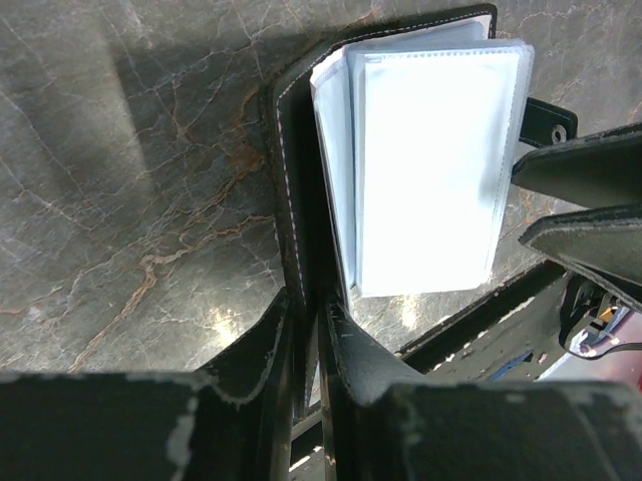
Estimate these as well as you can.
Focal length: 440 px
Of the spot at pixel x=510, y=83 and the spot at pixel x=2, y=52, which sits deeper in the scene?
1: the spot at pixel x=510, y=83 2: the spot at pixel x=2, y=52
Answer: 1
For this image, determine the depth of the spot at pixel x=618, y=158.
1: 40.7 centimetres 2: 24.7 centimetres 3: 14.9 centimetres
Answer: 3
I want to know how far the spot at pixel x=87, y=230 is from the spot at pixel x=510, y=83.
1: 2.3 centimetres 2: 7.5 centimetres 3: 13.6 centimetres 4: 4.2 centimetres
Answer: 3
